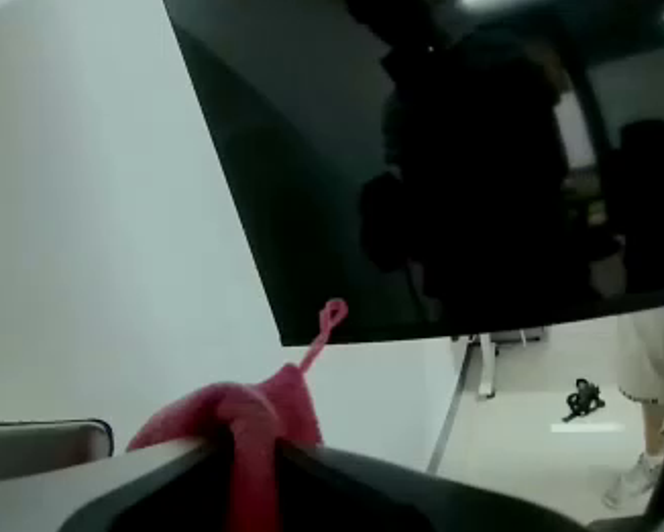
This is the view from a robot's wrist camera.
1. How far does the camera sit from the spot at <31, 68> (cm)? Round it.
Looks like 26 centimeters.
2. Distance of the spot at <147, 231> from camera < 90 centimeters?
yes
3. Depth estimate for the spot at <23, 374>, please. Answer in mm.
Somewhere near 213 millimeters.
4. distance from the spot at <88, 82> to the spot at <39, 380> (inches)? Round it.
About 17 inches.
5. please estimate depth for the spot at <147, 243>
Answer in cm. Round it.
The spot at <147, 243> sits about 38 centimeters away.
